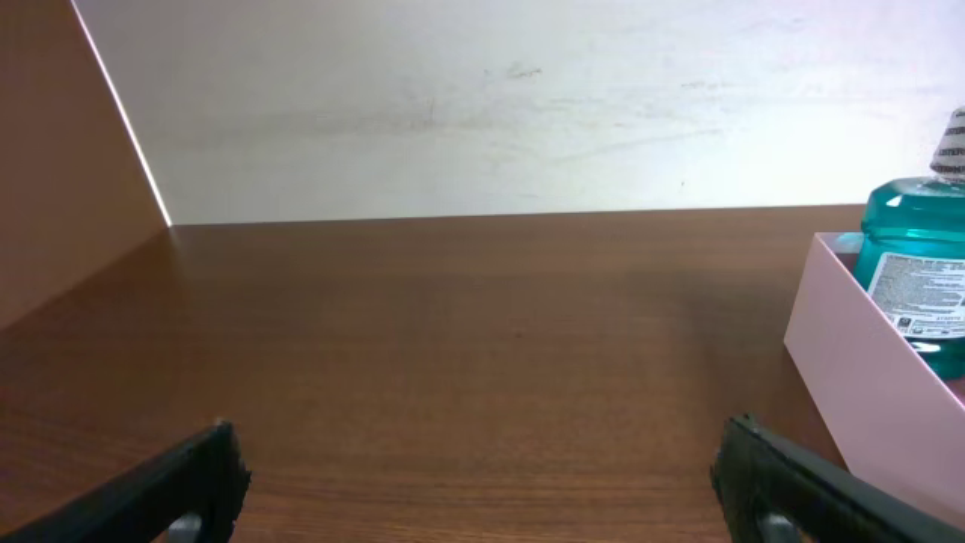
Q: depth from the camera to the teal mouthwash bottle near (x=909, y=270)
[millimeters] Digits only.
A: 285
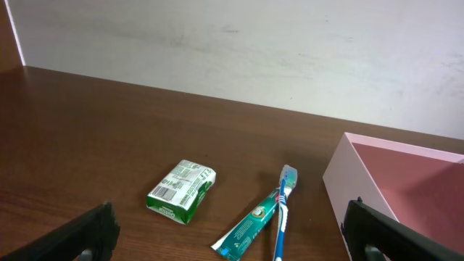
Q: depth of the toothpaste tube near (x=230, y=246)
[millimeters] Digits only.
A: 257
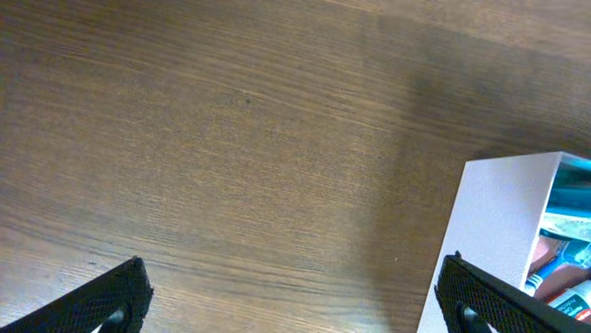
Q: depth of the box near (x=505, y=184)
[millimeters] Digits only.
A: 209
